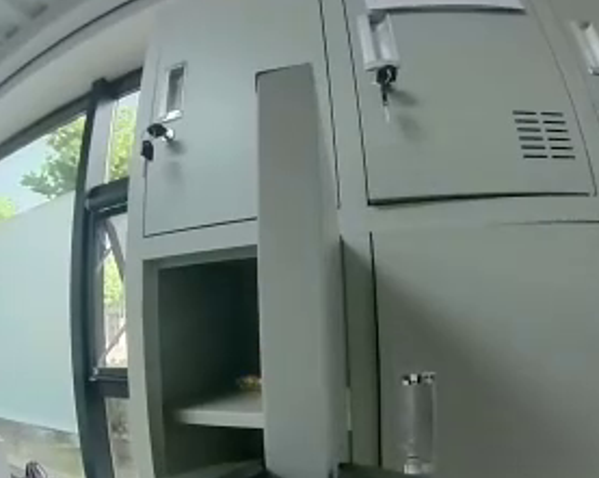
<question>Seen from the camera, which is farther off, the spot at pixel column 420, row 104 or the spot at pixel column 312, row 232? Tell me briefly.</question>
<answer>Probably the spot at pixel column 420, row 104.</answer>
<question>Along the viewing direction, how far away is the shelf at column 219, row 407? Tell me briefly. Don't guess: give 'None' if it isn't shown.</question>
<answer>About 15.9 in from the camera.</answer>
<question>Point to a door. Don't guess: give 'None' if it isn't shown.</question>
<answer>column 297, row 284</answer>
